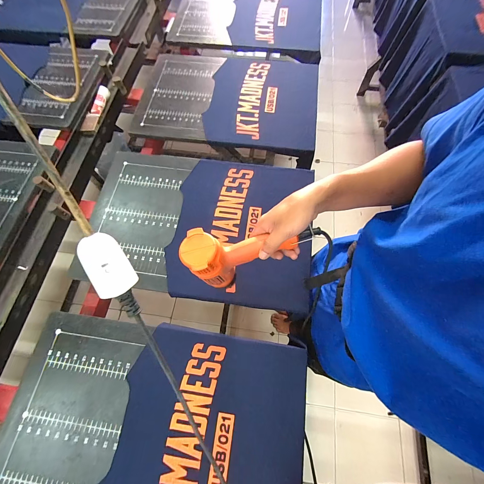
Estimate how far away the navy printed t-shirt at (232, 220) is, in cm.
62.6
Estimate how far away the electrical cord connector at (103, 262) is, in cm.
25.6
